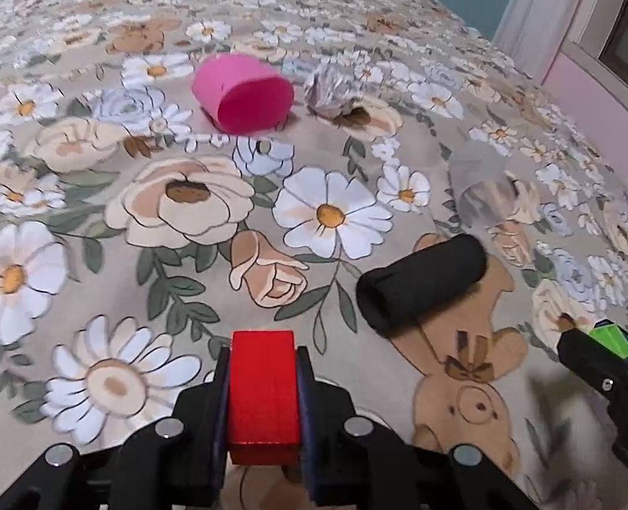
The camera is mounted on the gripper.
Query: Estimate the distance from the camera to the red block at (261, 394). Reply in plain English.
Result: Looking through the camera, the red block at (261, 394) is about 9.3 cm away.
Query: If you measured from the camera, how much farther would pixel (264, 51) be than the black fabric roll at (420, 284)? Reply in plain English.
Result: The depth of pixel (264, 51) exceeds that of the black fabric roll at (420, 284) by 19.9 cm.
Query: distance the red block at (261, 394) and the black fabric roll at (420, 284)
Reply in plain English.
Result: The straight-line distance between the red block at (261, 394) and the black fabric roll at (420, 284) is 11.2 cm.
Query: the depth at pixel (329, 459)? Reply in plain English.
Result: The distance between the lens and pixel (329, 459) is 6.7 cm.
Query: dist pixel (505, 126) to pixel (329, 459)? Reply in plain English.
Result: The actual distance between pixel (505, 126) and pixel (329, 459) is close to 47.3 cm.
Query: Does pixel (80, 333) lie farther from the camera than pixel (536, 374)? Write 1 for yes and 0 for no.
Result: 0
